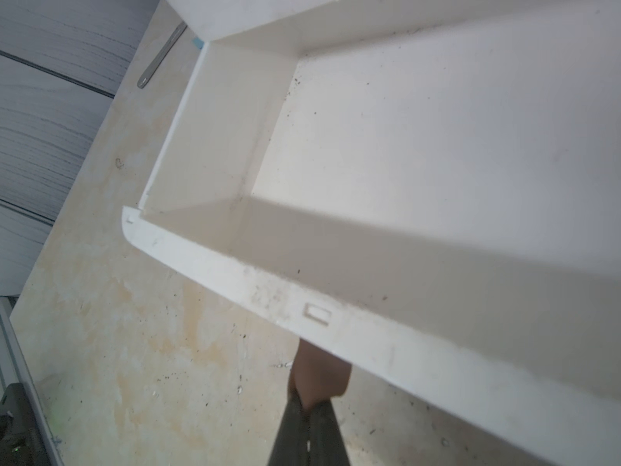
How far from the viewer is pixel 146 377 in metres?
0.215

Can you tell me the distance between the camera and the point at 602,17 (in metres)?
0.101

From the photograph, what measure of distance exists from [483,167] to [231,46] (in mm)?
134

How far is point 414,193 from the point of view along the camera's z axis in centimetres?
11.7

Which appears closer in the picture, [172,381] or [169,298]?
[172,381]

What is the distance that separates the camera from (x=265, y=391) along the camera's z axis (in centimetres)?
16.0

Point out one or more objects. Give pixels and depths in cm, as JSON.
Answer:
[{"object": "bottom drawer", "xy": [264, 290], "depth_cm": 8.2}]

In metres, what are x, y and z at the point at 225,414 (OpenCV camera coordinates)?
(-0.056, 0.113, 0.170)

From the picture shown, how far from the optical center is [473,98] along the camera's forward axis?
0.117m

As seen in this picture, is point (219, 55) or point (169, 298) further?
point (169, 298)

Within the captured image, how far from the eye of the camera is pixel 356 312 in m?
0.069

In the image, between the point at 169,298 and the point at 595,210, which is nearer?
the point at 595,210

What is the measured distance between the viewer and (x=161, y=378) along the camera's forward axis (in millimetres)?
206

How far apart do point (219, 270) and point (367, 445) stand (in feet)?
0.361

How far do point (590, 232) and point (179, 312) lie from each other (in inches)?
9.81

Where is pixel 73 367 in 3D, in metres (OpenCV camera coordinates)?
(-0.253, 0.134, 0.272)

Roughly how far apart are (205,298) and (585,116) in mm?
232

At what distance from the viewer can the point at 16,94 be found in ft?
1.241
